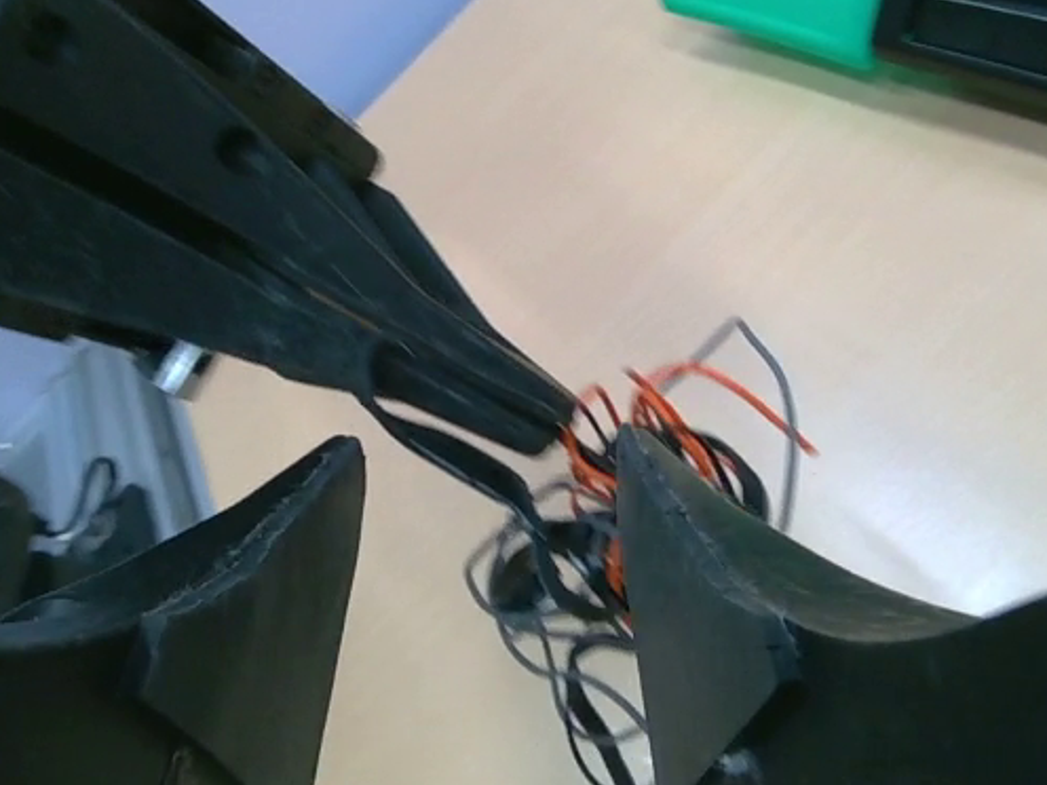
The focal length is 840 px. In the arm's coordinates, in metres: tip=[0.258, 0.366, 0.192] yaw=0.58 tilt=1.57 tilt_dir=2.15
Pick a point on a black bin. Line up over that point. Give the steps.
Black bin: pixel (984, 5)
Spot straight below the gripper: (780, 690)
Offset right in the image ≈ 0.132 m
Offset up in the image ≈ 0.183 m
Image right, in the arm's axes = (cos(yaw), sin(yaw)) = (cos(0.58), sin(0.58)) = (0.836, 0.548)
Image up, in the arm's axes = (-sin(yaw), cos(yaw)) = (-0.548, 0.836)
Move = offset right · image right + offset up · image up = 0.132 · (0.836, 0.548) + 0.183 · (-0.548, 0.836) = (0.010, 0.225) m
Goal = tip + move = (0.258, 0.366) + (0.010, 0.225) = (0.268, 0.591) m
Length of the move = √(0.010² + 0.225²) = 0.225 m
Lined up already (within 0.02 m)? 0.225 ≥ 0.02, so no
